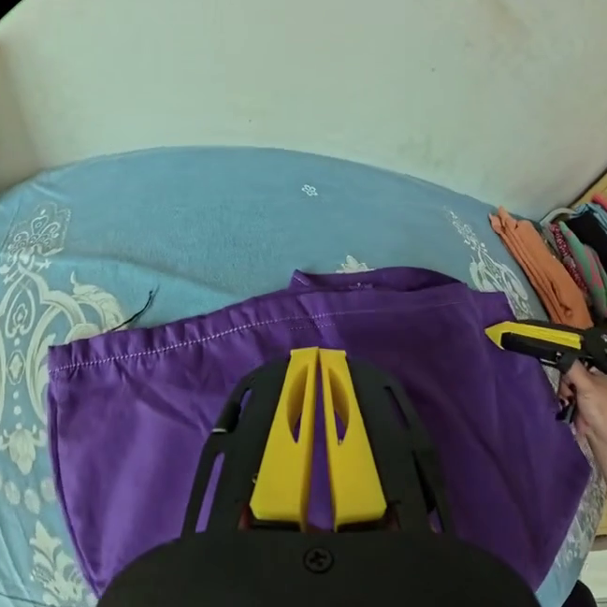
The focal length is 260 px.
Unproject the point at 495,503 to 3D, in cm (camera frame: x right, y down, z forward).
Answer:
(28.2, 27.4, 23.9)

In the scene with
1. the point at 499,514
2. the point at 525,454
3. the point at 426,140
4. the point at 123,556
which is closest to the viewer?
the point at 123,556

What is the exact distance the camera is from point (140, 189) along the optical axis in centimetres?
40.8

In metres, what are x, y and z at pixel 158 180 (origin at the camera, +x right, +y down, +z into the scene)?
(-0.266, -0.240, 0.431)

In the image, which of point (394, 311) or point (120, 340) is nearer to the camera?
point (120, 340)

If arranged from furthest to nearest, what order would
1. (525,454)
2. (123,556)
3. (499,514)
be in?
1. (525,454)
2. (499,514)
3. (123,556)

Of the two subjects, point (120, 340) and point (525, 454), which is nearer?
point (120, 340)

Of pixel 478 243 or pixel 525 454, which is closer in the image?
pixel 525 454

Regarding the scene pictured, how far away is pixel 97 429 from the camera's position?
191 mm

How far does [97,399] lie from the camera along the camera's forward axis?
209 mm

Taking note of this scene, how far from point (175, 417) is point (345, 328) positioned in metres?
0.223

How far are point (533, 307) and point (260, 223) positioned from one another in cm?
85.0

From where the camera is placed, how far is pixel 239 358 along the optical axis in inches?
10.64

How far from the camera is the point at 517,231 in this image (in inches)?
30.84

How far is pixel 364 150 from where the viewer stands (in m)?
0.701

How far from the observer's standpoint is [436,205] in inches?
28.85

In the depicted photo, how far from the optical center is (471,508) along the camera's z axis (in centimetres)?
23.1

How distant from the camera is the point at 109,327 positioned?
0.271 meters

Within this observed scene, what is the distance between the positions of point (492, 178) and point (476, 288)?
28.45 inches

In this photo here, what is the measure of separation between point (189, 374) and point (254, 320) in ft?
0.314

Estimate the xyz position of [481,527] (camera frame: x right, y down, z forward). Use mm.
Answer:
(247, 291, 216)

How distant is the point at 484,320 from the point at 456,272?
0.174 m

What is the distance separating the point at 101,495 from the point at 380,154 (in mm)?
943
